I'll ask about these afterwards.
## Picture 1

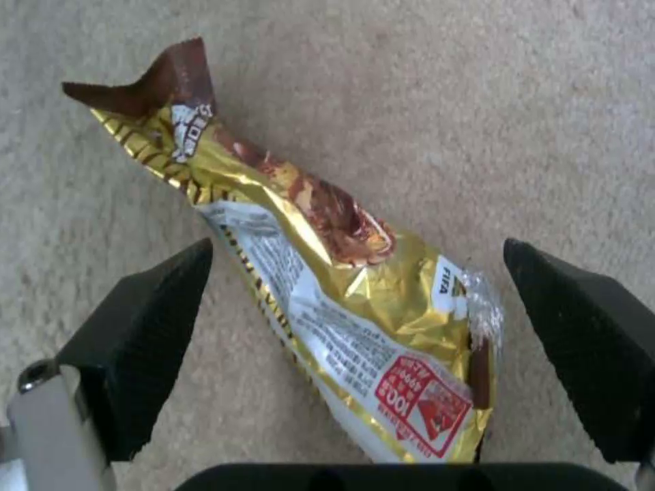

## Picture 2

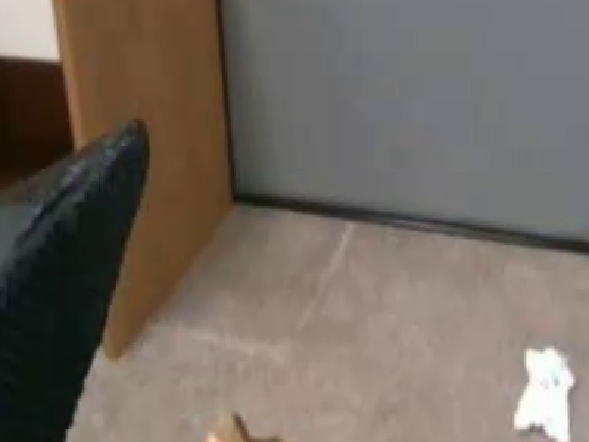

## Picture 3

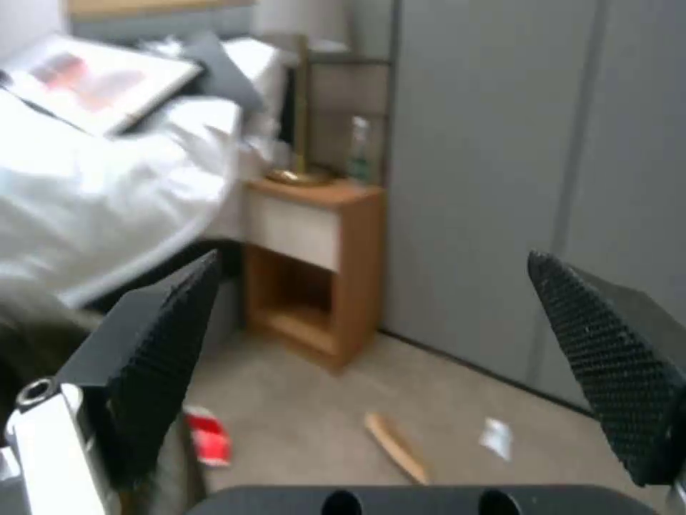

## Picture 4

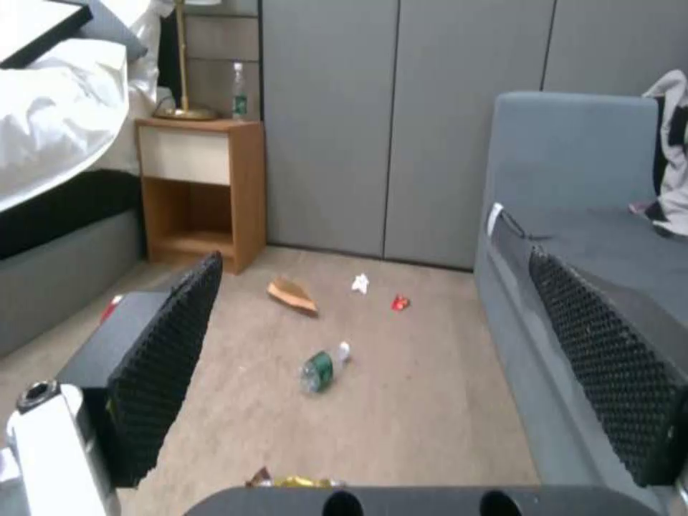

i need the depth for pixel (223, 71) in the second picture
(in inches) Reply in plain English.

The depth is 41.8 inches.

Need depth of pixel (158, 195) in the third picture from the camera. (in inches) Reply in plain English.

Close to 32.8 inches.

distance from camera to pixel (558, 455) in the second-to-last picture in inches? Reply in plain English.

36.0 inches.

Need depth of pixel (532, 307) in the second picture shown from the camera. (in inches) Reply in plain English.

Approximately 34.5 inches.

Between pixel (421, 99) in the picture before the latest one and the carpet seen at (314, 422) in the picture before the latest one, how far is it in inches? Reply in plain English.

I get 31.7 inches.

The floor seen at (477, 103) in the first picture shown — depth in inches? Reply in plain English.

6.5 inches.

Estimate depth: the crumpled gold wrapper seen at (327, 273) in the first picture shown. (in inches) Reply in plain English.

Close to 4.7 inches.

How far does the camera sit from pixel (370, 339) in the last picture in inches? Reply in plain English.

I'd say 41.6 inches.

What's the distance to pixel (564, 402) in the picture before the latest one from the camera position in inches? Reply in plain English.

It's about 42.4 inches away.

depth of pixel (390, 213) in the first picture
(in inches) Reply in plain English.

6.4 inches or so.

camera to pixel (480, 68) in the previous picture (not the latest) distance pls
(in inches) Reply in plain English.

The depth is 39.6 inches.

